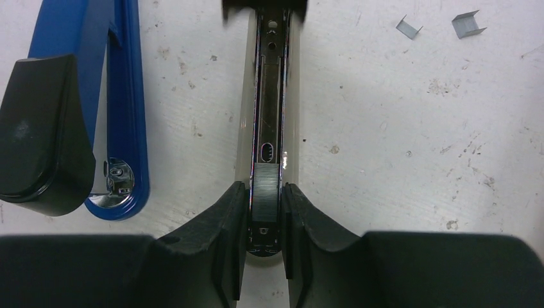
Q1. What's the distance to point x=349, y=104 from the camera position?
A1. Approx. 169mm

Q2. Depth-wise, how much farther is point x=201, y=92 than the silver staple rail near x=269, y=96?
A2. Approx. 32mm

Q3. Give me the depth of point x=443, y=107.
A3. Approx. 166mm

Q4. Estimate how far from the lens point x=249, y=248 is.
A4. Approx. 132mm

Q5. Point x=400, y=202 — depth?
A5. Approx. 159mm

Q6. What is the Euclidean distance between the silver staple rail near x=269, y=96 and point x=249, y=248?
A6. Approx. 75mm

